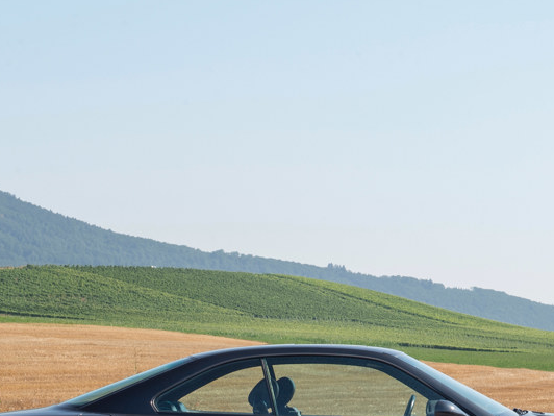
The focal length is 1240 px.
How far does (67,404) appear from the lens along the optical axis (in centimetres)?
797

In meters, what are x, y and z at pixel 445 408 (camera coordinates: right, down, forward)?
(1.00, 1.19, 7.28)

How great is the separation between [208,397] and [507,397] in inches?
1147

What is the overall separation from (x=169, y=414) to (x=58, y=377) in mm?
28440

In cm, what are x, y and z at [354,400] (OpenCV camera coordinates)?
(48, 120, 763)

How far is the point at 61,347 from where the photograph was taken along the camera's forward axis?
162ft

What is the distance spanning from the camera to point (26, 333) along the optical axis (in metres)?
59.9

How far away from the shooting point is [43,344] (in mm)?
50995

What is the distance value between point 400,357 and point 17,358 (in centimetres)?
3665

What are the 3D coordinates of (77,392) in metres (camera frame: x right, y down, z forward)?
(-4.81, 4.47, 30.21)

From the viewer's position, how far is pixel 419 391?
753cm

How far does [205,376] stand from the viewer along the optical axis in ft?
25.4

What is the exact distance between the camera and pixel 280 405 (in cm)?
756

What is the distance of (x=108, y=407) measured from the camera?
302 inches

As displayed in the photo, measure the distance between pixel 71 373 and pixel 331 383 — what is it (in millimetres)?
29992

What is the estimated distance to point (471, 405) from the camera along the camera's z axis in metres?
7.43
